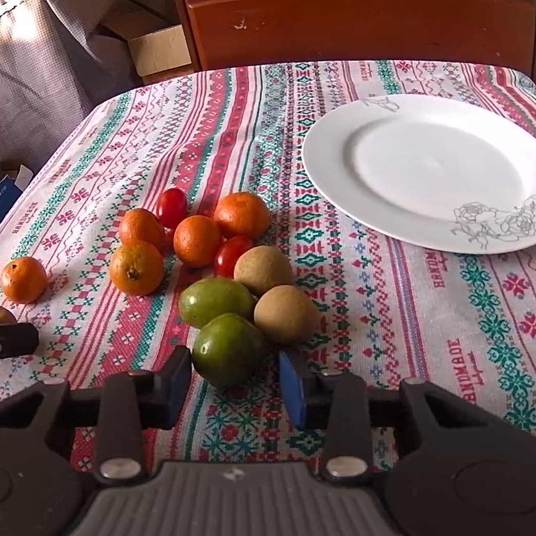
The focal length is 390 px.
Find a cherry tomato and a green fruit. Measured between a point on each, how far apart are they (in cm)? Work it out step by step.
Cherry tomato: pixel (236, 245), depth ≈ 21.1 cm
Green fruit: pixel (207, 299), depth ≈ 17.8 cm
Difference in the image plane ≈ 3.0 cm
Depth difference = 21.1 − 17.8 = 3.3 cm
Total distance = √(difference in the image plane² + depth difference²) = √(3.0² + 3.3²) = 4.5 cm
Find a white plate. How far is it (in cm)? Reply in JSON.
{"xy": [437, 173], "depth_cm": 23.9}
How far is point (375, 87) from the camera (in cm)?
35.2
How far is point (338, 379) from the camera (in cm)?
9.3
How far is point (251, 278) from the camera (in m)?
0.19
